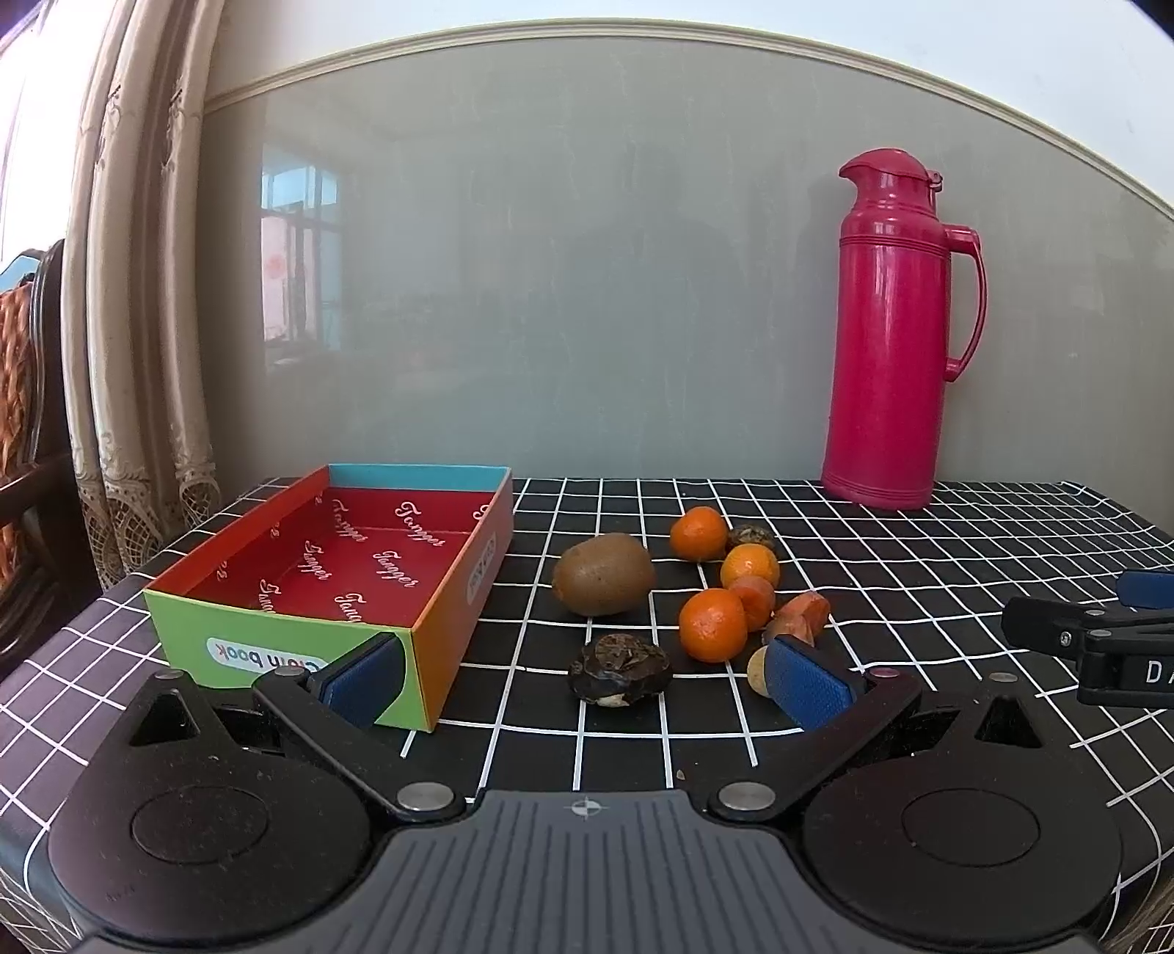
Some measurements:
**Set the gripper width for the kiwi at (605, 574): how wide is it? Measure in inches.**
2.5

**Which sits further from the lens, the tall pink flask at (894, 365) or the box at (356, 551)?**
tall pink flask

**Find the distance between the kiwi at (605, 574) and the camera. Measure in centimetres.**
32.6

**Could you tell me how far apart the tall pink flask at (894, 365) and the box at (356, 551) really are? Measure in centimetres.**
53.9

